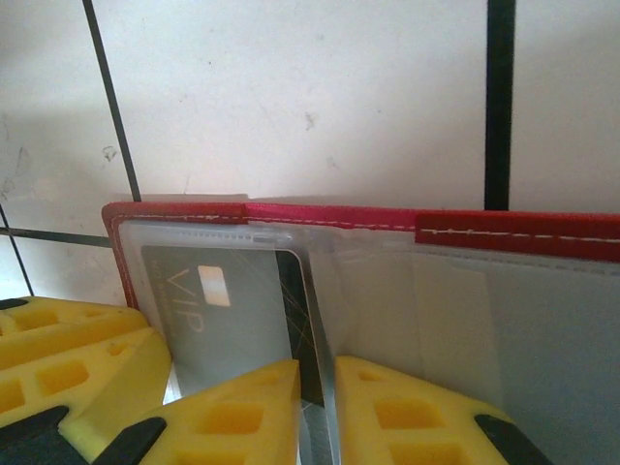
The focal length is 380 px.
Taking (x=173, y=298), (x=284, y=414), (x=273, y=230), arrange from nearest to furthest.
(x=284, y=414), (x=273, y=230), (x=173, y=298)

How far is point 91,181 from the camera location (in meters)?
0.126

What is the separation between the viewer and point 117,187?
12.0 centimetres

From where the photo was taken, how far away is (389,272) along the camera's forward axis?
0.245 feet

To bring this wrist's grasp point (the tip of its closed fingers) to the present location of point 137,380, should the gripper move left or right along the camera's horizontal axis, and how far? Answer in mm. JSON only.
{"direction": "left", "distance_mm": 48}

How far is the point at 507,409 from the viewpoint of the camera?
0.069m

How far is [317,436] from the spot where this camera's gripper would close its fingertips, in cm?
1.8

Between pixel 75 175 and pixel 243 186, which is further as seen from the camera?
pixel 75 175

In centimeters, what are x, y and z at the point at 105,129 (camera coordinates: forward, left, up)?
(11.4, 6.1, 3.2)

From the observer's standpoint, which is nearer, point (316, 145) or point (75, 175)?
point (316, 145)

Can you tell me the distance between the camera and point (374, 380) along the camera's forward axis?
0.078 m

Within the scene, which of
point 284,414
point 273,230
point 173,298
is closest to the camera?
point 284,414

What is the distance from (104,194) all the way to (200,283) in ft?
0.170

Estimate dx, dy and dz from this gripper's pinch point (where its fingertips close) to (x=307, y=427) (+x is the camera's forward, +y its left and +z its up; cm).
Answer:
(0.6, 0.3, -1.5)

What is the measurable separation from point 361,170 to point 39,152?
12.5 centimetres

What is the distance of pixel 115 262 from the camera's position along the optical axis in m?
0.134

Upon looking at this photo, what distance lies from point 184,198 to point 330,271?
0.050 m

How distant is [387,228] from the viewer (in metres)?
0.074

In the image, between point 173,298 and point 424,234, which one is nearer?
point 424,234

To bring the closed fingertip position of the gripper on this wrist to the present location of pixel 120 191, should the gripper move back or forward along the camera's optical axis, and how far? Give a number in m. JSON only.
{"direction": "forward", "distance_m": 0.027}

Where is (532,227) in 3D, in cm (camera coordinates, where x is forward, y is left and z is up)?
(6.2, -3.7, 0.2)

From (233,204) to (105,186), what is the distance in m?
0.055

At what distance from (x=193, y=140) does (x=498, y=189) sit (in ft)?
0.235

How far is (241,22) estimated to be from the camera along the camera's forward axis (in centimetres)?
8.0

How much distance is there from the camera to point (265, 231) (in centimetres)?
8.7

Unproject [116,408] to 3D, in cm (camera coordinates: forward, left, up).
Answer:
(9.2, 4.7, -4.2)
